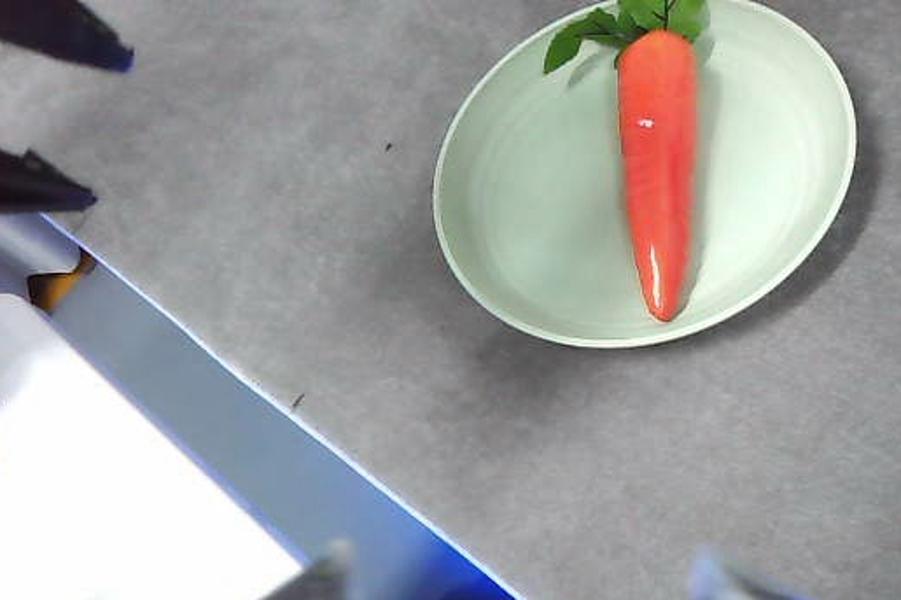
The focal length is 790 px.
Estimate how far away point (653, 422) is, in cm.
34.9
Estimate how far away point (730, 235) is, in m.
0.367
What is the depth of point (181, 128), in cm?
50.4
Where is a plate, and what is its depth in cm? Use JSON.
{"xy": [532, 228], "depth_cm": 40.1}
